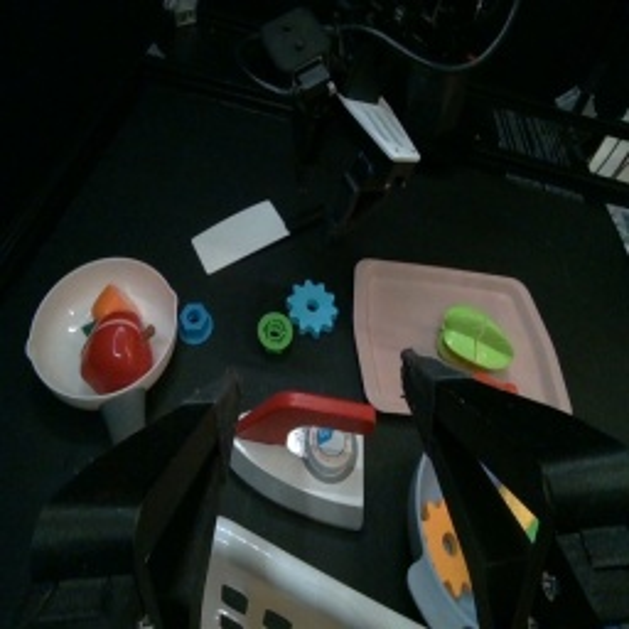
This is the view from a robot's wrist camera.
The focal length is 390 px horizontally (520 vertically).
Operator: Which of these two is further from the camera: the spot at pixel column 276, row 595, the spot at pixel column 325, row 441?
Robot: The spot at pixel column 325, row 441
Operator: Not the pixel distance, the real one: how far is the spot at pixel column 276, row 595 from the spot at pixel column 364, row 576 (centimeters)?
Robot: 12.7 cm
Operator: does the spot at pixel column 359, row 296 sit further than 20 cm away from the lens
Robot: Yes
